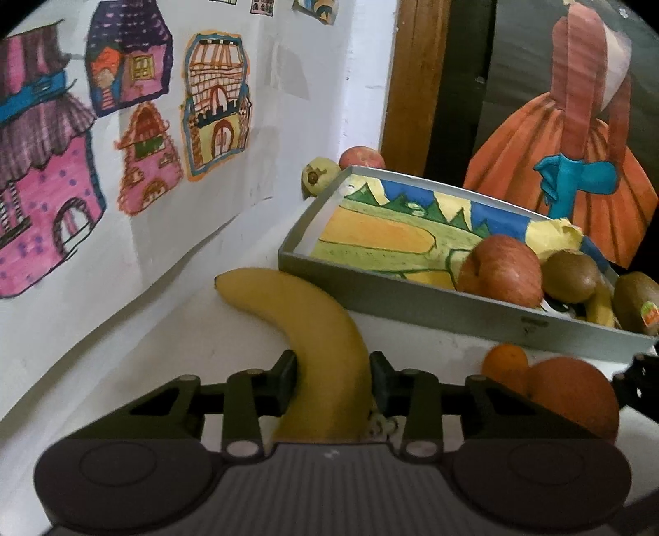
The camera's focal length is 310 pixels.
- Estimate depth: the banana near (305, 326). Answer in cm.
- about 16cm
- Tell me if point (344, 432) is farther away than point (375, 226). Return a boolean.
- false
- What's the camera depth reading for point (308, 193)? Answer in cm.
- about 39cm
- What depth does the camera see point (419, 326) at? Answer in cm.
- about 21cm
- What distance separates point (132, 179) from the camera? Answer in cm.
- about 12cm
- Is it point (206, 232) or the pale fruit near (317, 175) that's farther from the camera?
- the pale fruit near (317, 175)
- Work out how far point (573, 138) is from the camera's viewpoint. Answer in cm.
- about 48cm
